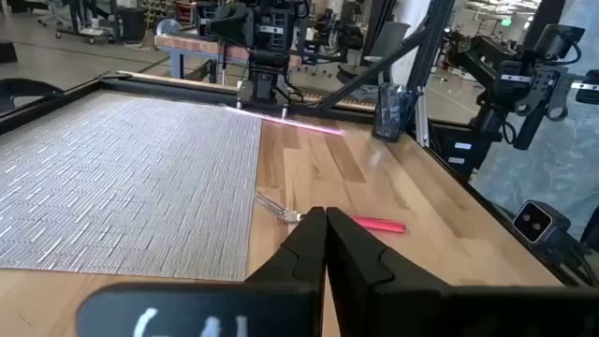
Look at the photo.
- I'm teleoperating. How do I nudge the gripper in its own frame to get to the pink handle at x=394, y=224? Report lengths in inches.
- 4.2 inches to the right, then 5.4 inches down, then 9.5 inches forward
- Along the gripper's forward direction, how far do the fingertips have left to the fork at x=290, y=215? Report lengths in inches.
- 9.3 inches
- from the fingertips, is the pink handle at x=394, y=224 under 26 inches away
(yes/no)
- yes
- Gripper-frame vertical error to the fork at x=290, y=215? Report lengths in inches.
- 4.8 inches down
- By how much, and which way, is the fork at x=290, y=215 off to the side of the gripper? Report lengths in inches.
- 1.0 inches to the left
